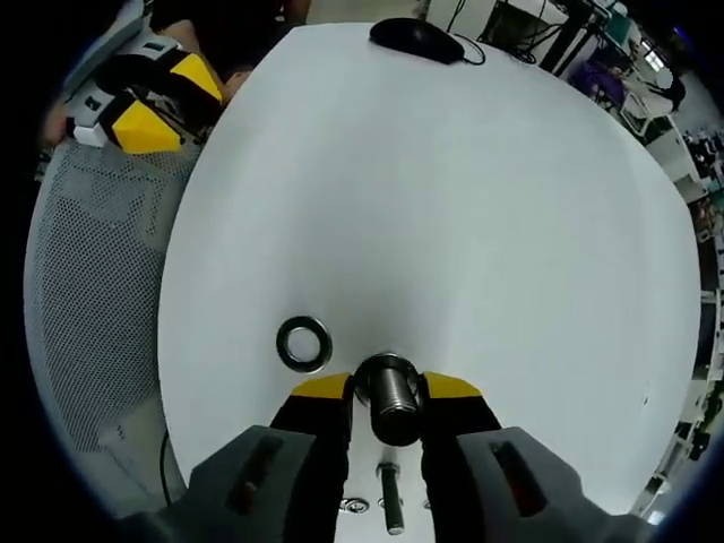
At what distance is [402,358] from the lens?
0.133m

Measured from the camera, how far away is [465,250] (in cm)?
14.9

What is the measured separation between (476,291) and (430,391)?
8.2 cm

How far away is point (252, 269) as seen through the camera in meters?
0.145

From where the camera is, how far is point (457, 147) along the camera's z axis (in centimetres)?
16.2

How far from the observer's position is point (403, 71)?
6.96 inches

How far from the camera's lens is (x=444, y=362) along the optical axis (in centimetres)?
13.8

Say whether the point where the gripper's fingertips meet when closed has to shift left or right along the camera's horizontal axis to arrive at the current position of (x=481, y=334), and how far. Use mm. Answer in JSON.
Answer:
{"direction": "right", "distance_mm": 58}

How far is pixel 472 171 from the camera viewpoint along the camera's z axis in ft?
0.520

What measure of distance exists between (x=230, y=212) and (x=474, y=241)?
0.176m

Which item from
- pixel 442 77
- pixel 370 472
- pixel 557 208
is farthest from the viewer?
pixel 442 77

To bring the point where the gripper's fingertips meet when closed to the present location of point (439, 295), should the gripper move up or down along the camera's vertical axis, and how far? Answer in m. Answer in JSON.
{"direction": "up", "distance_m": 0.040}

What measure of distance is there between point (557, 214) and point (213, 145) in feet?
1.023

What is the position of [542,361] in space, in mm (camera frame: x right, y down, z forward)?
(125, 68, 138)

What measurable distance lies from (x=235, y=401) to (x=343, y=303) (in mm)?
109

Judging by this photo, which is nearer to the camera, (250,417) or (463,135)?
(250,417)

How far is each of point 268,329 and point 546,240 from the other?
212 mm

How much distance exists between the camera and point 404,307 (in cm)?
14.3

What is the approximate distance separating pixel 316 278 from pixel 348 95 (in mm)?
162

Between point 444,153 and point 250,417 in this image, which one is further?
point 444,153

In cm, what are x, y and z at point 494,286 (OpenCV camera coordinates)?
(8.0, 1.1, 14.6)

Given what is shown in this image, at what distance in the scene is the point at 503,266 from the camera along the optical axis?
14.8 cm

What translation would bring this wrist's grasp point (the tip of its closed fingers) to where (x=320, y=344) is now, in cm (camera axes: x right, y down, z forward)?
(-4.4, -1.1, 0.9)

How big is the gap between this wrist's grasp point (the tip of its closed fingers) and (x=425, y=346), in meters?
0.025

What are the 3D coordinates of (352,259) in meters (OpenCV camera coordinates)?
(-0.014, -0.007, 0.147)

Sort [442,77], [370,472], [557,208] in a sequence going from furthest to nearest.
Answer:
[442,77] → [557,208] → [370,472]

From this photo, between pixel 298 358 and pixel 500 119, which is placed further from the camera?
pixel 500 119
